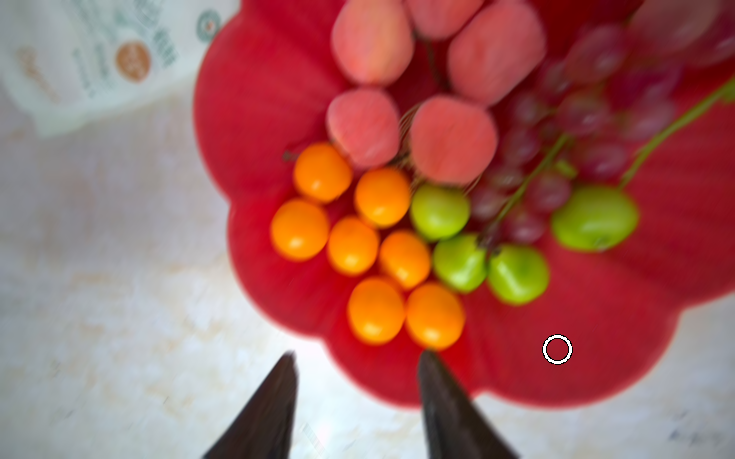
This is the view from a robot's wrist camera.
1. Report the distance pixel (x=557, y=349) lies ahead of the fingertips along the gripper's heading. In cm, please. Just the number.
2.6
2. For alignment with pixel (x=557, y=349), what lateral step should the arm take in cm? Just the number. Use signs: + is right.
10.2
